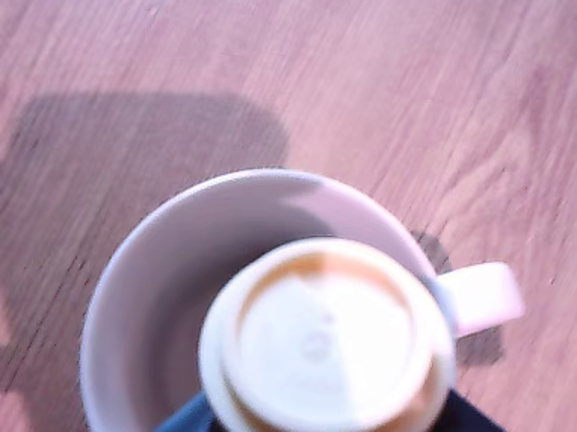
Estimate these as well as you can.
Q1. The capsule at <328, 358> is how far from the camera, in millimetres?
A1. Its depth is about 89 mm.

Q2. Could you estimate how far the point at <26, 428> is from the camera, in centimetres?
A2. It's roughly 21.4 cm from the lens.

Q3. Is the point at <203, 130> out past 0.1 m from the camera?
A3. yes

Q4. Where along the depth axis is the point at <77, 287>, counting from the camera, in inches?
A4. 9.0 in or so.

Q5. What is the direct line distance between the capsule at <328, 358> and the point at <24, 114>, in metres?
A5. ~0.191 m

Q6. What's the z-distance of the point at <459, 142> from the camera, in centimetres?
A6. 25.3 cm.

